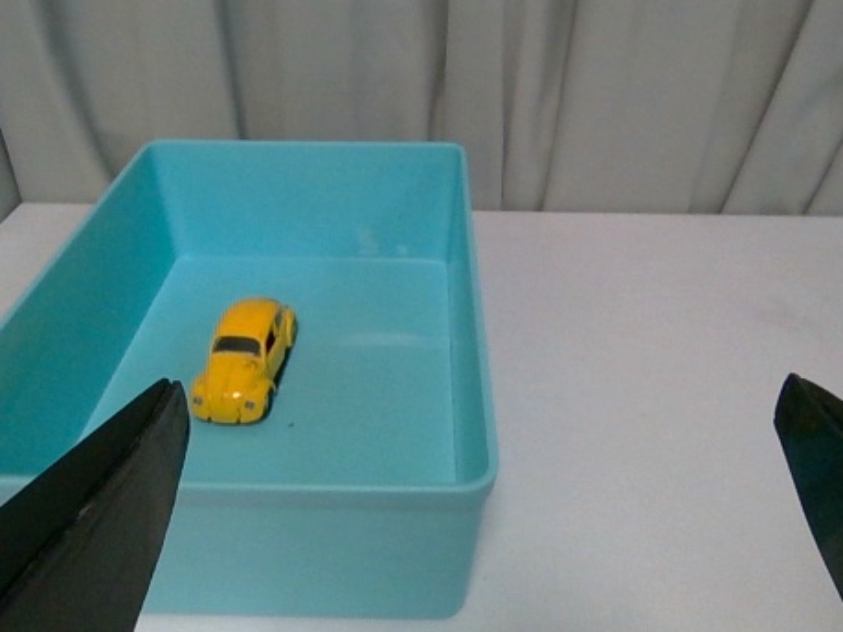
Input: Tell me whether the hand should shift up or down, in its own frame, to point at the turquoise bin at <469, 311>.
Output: down
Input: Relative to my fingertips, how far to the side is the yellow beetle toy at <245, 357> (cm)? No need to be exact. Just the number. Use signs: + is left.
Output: 10
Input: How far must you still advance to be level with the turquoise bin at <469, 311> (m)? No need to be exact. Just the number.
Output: 0.22
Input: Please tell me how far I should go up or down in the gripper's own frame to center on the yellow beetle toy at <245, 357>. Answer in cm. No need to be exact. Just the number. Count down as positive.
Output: 20
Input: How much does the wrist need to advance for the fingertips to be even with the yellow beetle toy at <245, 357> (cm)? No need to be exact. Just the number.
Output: 25
